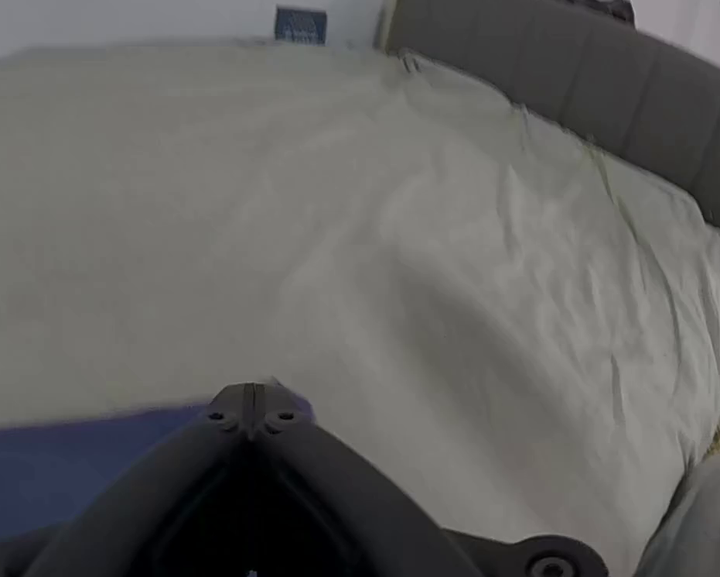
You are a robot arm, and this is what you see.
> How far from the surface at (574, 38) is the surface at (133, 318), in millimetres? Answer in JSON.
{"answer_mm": 982}
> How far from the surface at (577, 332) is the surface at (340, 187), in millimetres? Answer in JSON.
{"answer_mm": 298}
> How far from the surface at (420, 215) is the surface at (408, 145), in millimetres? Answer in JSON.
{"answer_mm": 196}
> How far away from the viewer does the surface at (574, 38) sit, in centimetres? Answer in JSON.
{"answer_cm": 78.9}
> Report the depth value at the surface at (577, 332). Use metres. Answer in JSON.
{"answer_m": 0.414}
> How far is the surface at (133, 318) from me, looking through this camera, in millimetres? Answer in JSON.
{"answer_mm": 271}
